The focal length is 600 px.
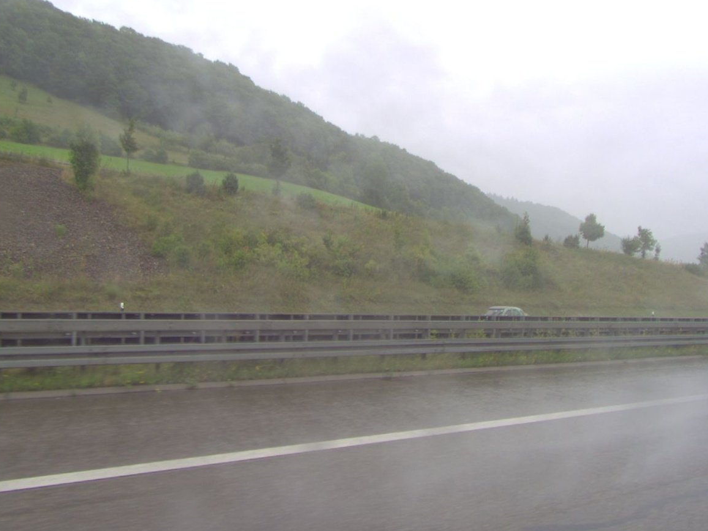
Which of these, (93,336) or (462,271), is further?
(462,271)

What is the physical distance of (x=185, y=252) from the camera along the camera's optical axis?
37234 millimetres

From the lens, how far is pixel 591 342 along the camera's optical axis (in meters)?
18.6

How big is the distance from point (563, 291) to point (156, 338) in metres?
54.0

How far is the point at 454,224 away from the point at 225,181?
27.8 m

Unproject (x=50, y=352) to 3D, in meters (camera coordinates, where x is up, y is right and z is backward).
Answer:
(-1.34, -4.89, -9.16)

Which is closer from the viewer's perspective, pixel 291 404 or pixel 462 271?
pixel 291 404

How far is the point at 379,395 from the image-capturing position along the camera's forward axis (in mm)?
13240

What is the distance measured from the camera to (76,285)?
102ft

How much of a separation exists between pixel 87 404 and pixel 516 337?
36.3ft

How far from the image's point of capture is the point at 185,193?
5008cm

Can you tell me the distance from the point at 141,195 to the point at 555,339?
37524 mm

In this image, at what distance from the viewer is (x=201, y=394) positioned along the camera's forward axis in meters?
10.8

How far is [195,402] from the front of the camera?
10671 mm

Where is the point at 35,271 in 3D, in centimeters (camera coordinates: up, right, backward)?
(-24, -1721, -3076)

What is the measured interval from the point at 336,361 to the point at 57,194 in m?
36.4

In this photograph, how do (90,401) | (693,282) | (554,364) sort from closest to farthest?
(693,282) → (90,401) → (554,364)

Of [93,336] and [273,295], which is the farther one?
[273,295]

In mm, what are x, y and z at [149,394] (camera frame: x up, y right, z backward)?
(-2151, -3548, -10037)

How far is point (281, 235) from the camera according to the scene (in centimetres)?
4593

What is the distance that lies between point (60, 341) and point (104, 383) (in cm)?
196

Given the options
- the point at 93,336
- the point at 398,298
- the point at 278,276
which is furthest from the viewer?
the point at 398,298

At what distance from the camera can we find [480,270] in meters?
57.0
